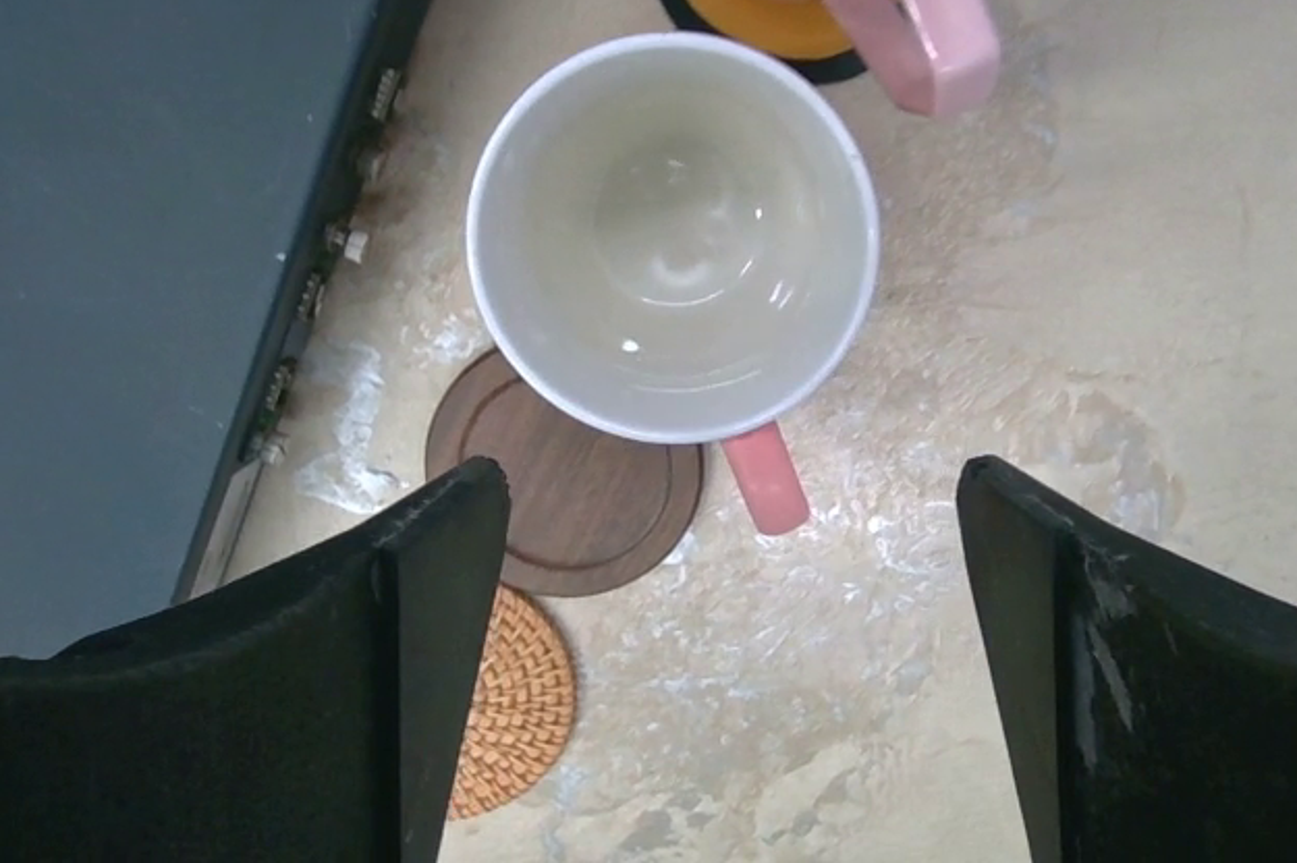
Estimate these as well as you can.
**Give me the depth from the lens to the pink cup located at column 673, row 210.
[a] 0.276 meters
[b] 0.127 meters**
a

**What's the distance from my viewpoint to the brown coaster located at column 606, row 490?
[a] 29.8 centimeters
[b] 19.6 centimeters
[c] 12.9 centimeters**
a

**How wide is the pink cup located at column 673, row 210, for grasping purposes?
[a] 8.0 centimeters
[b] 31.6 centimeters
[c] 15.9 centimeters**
a

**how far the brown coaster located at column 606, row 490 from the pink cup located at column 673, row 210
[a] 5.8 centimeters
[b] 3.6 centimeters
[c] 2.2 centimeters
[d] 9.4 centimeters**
d

